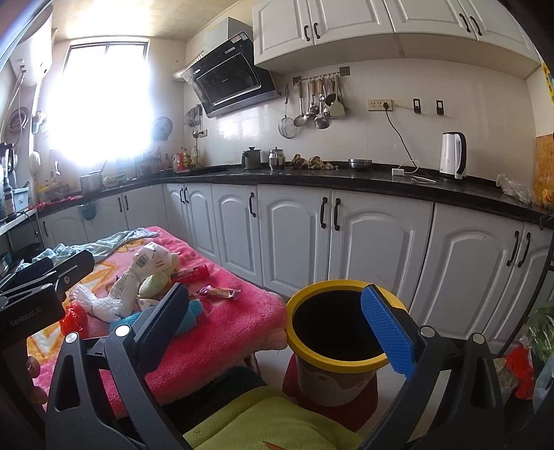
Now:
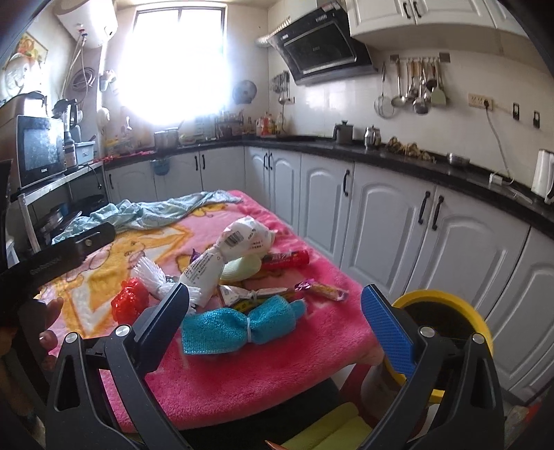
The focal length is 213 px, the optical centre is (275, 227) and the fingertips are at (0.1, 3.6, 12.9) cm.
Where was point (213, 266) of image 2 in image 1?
[130, 283]
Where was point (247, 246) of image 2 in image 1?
[153, 265]
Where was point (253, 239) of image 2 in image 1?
[156, 258]
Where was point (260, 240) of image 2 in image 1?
[162, 259]
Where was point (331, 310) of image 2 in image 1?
[225, 306]
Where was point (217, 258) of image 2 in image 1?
[132, 276]
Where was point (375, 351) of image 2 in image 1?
[274, 335]
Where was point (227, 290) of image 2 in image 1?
[143, 302]
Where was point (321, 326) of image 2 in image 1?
[216, 318]
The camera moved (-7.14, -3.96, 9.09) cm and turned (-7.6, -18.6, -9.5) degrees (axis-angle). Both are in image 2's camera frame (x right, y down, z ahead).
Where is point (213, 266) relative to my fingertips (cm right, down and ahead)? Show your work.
Match in image 1: (130, 283)
Lens distortion: too large to triangulate
Depth by eye ≈ 31.3 cm
Right of the camera ≈ -9.4 cm
Down from the camera ≈ 5.9 cm
From the fingertips = (right, down, depth) - fingertips = (-9.4, 5.9, 31.3) - (0.1, 3.6, 12.9) = (-9.5, 2.3, 18.4) cm
Between the fingers? no
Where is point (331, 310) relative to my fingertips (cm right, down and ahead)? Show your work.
Match in image 1: (225, 306)
Lens distortion: too large to triangulate
Depth by eye ≈ 29.8 cm
Right of the camera ≈ 8.6 cm
Down from the camera ≈ 12.6 cm
From the fingertips = (right, down, depth) - fingertips = (8.6, 12.6, 29.8) - (0.1, 3.6, 12.9) = (8.5, 9.0, 16.9) cm
Between the fingers? no
